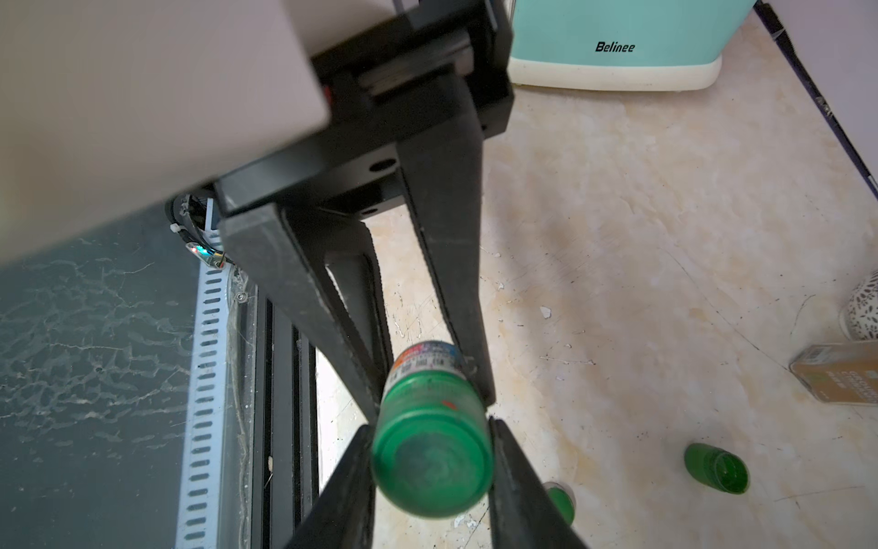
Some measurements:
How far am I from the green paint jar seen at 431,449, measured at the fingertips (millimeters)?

19

